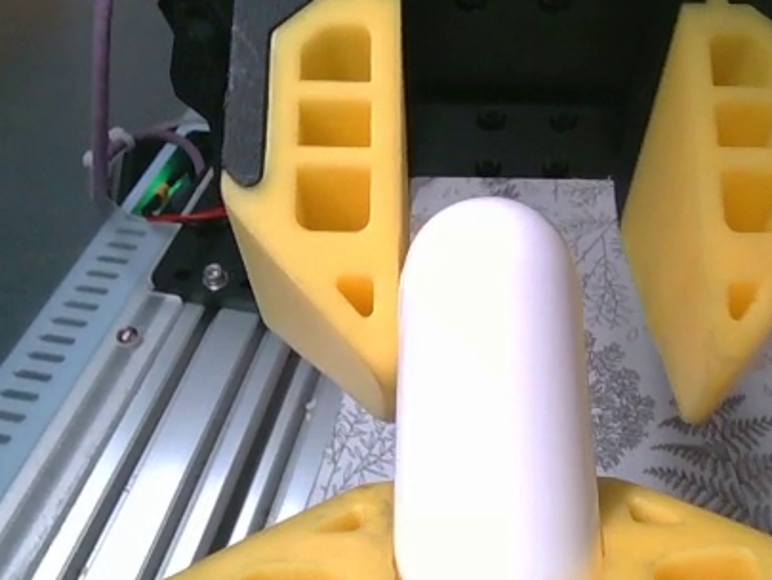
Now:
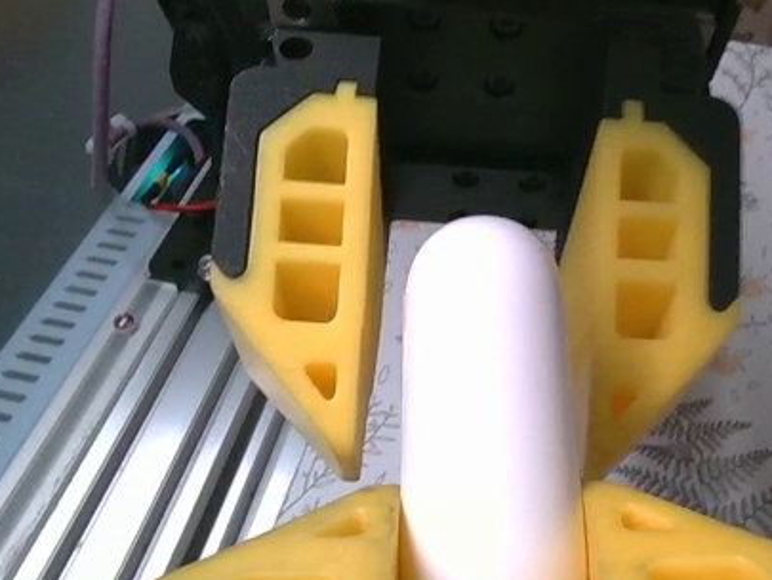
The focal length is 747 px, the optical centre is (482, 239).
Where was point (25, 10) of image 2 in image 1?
[18, 29]
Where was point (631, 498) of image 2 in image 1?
on the gripper
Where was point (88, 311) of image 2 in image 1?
[89, 327]
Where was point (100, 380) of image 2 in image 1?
[103, 397]
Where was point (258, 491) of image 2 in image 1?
[274, 507]
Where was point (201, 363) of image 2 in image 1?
[207, 379]
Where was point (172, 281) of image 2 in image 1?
[176, 293]
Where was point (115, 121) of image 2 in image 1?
[113, 133]
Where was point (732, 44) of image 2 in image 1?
hidden
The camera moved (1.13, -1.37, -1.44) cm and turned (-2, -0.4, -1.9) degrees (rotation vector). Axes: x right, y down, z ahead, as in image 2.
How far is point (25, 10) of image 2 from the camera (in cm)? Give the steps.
In image 1: (18, 29)
Lens distortion: small
Corrected for the turn = (18, 29) rotated by (2, 0.4, 1.9) degrees = (28, -14)
Parallax in y = -14 − 10 = -24 px
Pixels from centre = -14 − 239 = -253 px
Depth = (focal length × move down − pixels from centre × move ahead) / parallax = (747 × (-1.37) − (-253) × (-1.44)) / (-24) = (-1023.39 − 364.32) / (-24) = -1387.71 / (-24) = 57.8 cm
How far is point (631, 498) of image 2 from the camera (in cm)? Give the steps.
In image 1: it moves with the camera, so can't triangulate
Depth ≈ 8.5 cm
